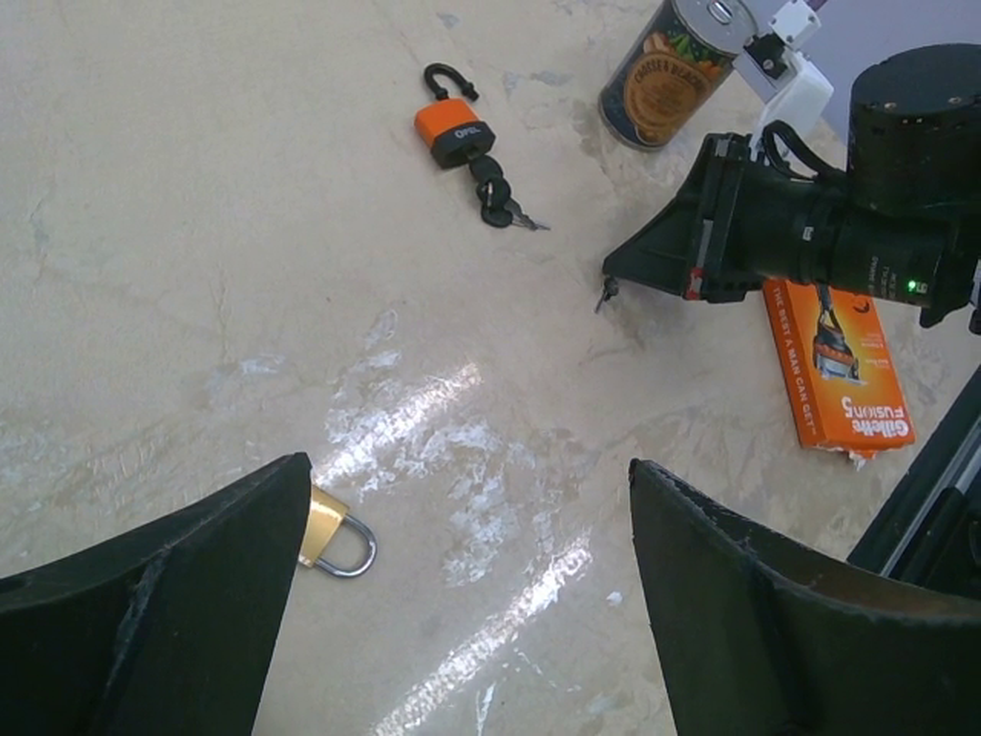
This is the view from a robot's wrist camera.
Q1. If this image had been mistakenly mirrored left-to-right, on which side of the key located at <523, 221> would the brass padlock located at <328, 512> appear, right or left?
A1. right

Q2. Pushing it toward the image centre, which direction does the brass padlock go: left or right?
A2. right

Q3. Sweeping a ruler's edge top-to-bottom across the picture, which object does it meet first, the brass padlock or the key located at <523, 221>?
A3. the key

